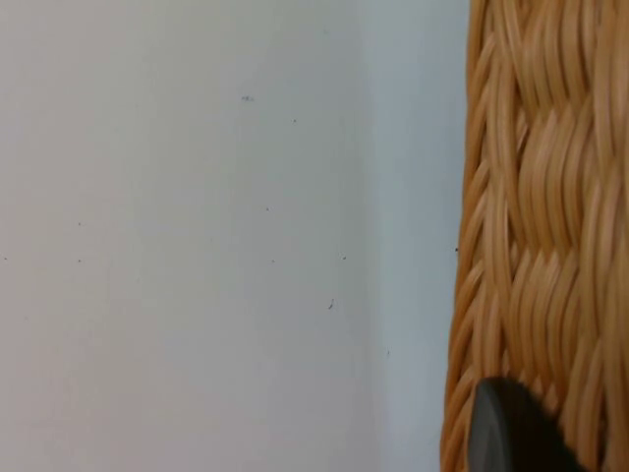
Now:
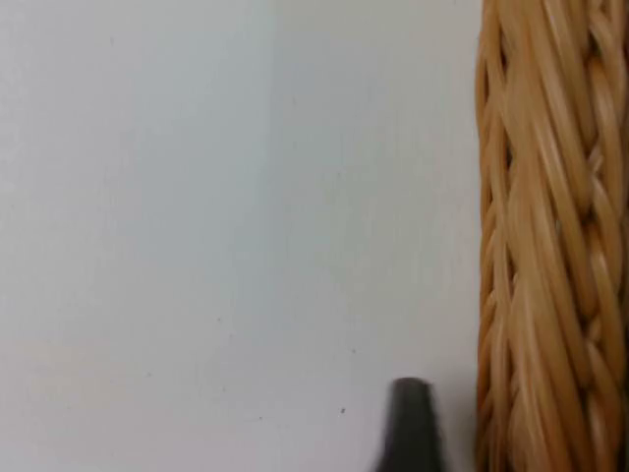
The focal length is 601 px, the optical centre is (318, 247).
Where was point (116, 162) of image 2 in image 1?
out of view
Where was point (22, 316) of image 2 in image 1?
out of view
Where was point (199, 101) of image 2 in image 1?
out of view
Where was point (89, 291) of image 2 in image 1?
out of view
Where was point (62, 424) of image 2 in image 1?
out of view
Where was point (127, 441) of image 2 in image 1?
out of view
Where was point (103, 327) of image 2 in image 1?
out of view
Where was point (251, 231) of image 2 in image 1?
out of view
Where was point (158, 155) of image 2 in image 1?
out of view
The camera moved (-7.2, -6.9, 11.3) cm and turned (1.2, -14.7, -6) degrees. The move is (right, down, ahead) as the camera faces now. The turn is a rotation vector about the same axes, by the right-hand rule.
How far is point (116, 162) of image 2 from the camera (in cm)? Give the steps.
Match in image 1: out of view, so can't triangulate
Estimated depth: about 14.1 cm
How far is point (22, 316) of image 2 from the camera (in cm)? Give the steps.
Match in image 1: out of view, so can't triangulate
Estimated depth: about 13.5 cm
